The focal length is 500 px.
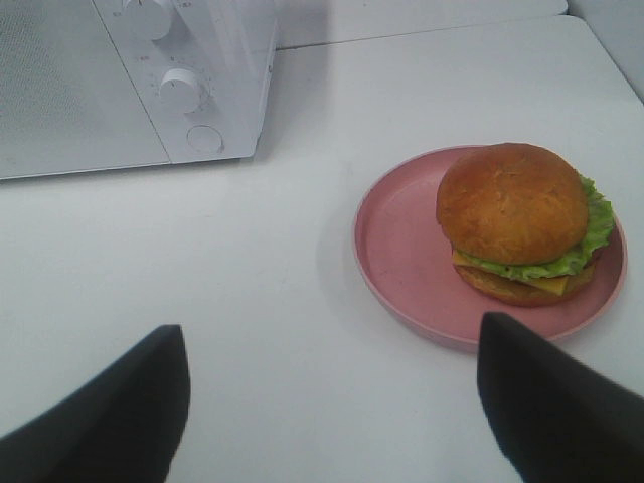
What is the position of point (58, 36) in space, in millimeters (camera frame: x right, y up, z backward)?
(-229, 163, -442)

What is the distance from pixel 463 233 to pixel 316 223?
0.522 feet

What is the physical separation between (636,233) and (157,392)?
446mm

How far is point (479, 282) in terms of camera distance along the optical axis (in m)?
0.384

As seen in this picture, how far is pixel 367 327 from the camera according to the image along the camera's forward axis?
1.306 feet

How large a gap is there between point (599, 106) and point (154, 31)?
0.459 metres

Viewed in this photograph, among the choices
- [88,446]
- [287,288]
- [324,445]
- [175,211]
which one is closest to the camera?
[88,446]

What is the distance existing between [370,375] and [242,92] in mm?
296

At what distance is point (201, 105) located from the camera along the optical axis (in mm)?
487

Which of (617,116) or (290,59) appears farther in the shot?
(290,59)

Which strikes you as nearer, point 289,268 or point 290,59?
point 289,268

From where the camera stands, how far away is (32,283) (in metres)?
0.469

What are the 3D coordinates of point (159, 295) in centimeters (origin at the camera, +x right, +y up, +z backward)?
(-14.3, -6.3, -44.3)

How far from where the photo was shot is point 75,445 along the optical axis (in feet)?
0.236

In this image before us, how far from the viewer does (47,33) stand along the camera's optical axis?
17.32 inches

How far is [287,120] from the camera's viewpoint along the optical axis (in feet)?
1.948

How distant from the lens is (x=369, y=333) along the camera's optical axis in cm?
39.4

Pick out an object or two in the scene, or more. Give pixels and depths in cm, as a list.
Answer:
- burger (518,215): 33.2 cm
- round pink plate (403,263): 42.6 cm
